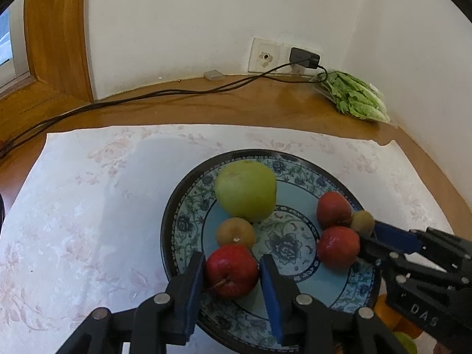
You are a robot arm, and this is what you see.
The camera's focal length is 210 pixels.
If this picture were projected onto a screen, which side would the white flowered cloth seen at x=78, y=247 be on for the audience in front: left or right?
left

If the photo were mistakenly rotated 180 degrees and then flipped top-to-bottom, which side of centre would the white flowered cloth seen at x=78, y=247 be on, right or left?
right

